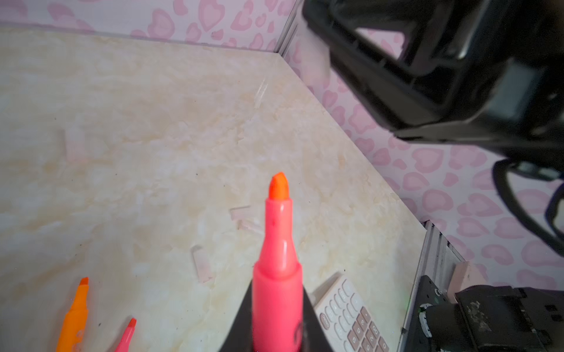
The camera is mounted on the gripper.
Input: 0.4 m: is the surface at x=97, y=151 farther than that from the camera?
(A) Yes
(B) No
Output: B
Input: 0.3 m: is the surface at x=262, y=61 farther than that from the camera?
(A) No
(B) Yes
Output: B
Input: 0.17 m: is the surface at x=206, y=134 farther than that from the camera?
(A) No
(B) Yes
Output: B
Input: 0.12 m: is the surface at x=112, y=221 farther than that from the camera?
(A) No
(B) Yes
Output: B
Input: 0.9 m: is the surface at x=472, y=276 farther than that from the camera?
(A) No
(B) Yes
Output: A
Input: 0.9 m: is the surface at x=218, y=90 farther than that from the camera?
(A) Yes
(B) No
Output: B
